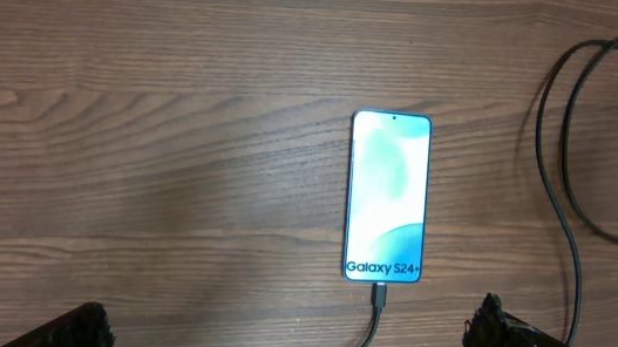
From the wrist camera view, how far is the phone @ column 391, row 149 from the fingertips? roughly 281 mm
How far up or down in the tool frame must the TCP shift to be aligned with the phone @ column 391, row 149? 49 mm down
